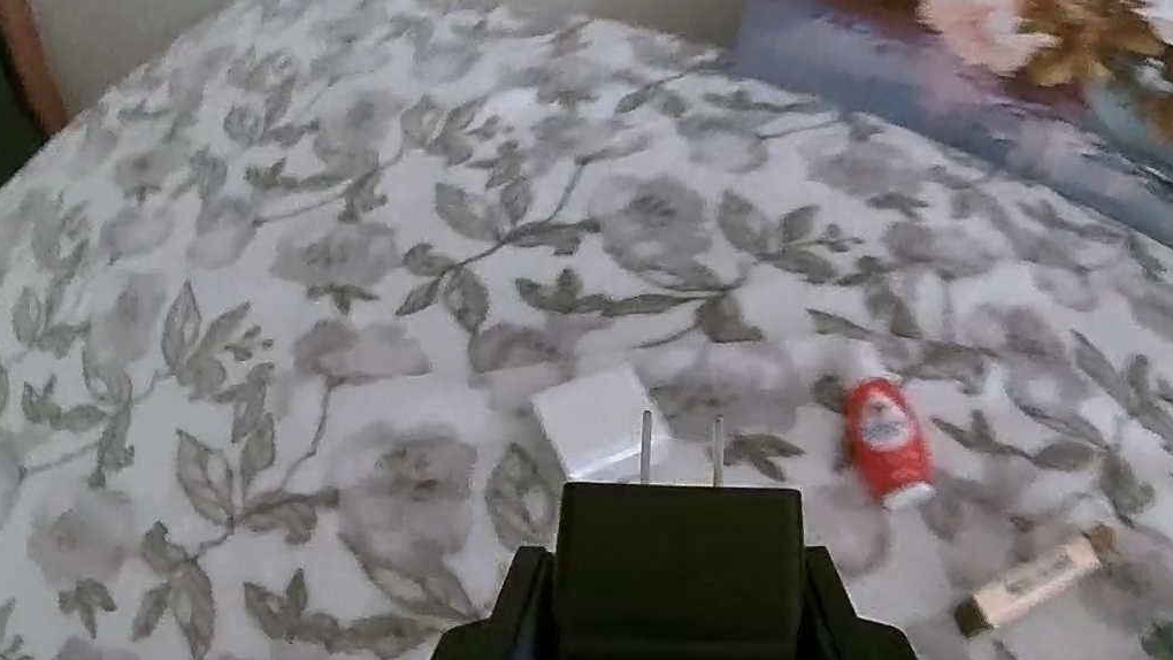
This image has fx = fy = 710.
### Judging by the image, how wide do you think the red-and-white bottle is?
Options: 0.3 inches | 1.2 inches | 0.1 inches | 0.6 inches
1.2 inches

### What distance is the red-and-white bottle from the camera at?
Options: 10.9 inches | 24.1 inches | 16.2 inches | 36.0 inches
10.9 inches

